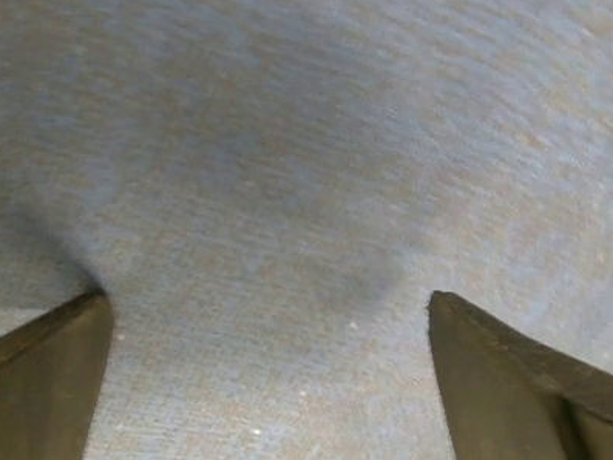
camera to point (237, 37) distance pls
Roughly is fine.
~11 centimetres
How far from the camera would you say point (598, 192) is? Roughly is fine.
~16 centimetres
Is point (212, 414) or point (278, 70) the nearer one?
point (278, 70)
